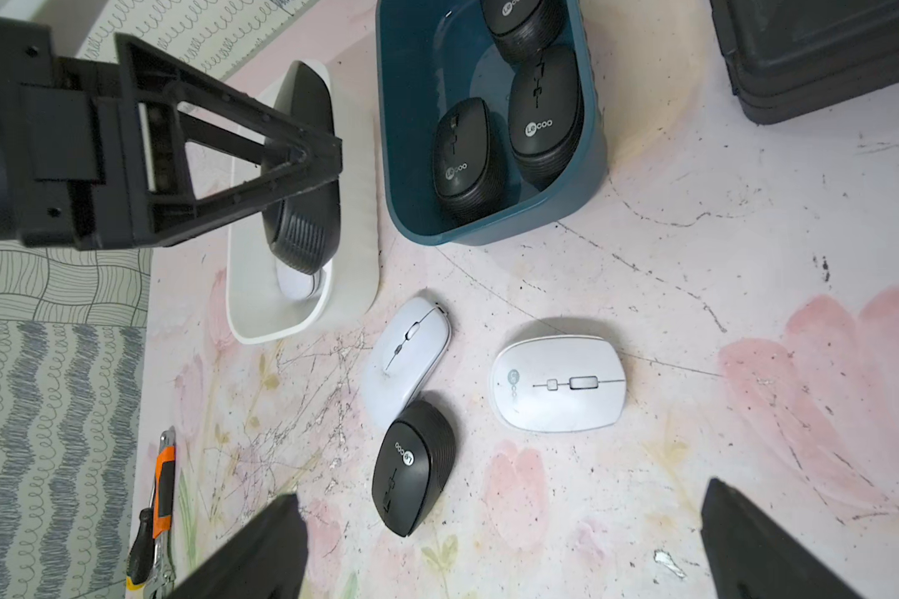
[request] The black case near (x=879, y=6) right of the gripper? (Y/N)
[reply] Y.
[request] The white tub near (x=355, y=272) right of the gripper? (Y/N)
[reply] N.
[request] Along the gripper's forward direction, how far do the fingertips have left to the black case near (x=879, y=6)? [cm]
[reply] 13.9 cm.
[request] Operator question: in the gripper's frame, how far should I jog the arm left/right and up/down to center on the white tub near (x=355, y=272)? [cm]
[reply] Left 12.8 cm; down 7.2 cm.
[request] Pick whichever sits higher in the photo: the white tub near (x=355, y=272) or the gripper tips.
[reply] The white tub near (x=355, y=272).
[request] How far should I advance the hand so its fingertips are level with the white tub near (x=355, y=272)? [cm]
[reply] 26.4 cm.
